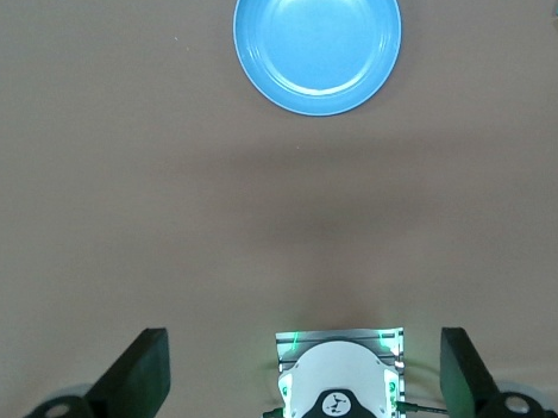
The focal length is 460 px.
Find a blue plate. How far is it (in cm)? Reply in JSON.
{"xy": [318, 27], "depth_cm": 55.4}
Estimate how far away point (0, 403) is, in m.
0.73
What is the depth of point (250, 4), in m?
0.54
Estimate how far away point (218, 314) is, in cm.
68.5
